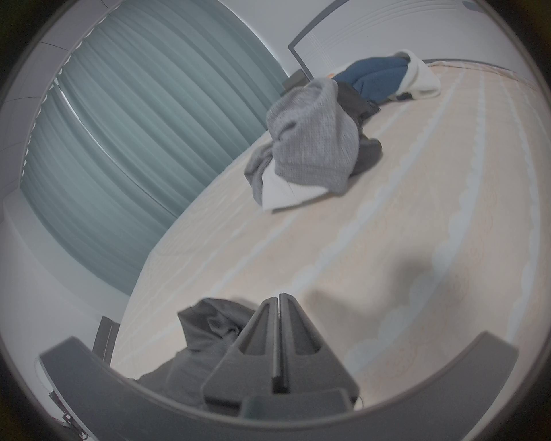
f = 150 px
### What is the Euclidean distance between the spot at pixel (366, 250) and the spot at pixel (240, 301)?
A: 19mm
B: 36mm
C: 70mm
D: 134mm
D

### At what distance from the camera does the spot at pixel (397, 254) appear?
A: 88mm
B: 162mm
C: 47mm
A

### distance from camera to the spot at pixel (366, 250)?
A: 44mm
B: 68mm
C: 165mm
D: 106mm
D

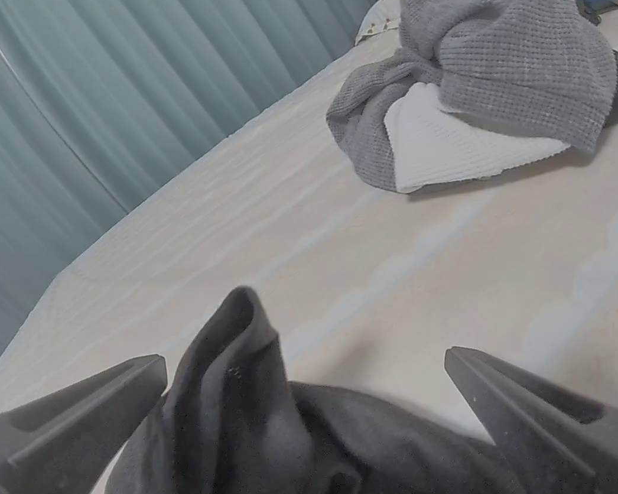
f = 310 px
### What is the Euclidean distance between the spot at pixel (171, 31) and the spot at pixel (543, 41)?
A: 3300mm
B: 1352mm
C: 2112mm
B

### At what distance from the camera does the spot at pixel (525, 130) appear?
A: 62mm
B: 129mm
B

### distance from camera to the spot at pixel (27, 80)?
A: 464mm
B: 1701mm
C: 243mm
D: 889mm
D

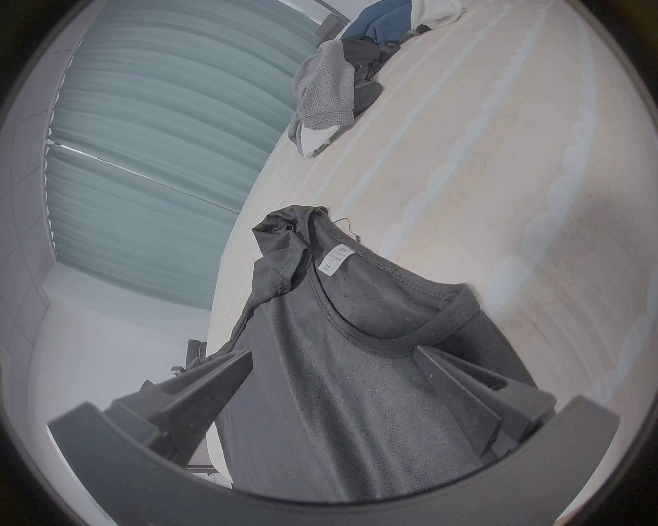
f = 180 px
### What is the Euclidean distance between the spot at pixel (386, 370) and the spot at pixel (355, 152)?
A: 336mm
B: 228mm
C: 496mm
B

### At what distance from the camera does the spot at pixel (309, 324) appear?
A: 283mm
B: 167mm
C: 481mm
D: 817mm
B

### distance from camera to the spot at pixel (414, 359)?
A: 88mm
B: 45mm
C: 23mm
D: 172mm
A

